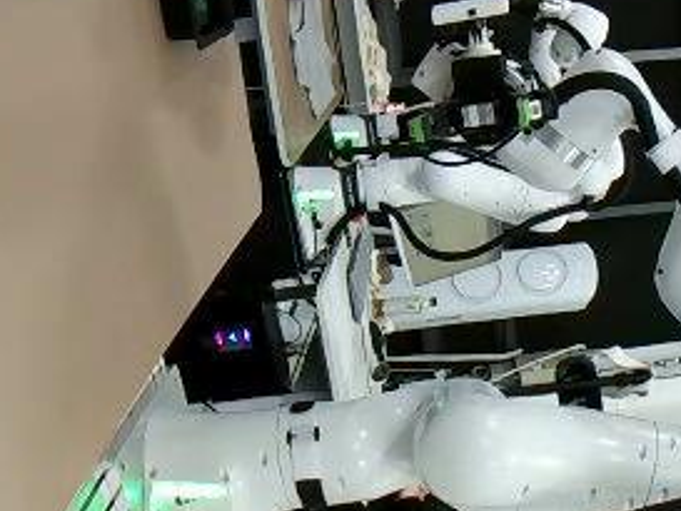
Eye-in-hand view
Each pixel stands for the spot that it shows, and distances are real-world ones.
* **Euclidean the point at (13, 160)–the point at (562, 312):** 4935 mm.
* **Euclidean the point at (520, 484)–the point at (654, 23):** 4261 mm.
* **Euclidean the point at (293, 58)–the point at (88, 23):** 1608 mm.
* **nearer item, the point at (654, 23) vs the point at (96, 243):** The point at (96, 243).
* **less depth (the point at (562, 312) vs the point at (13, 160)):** The point at (13, 160).
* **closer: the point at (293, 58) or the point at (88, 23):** The point at (88, 23).
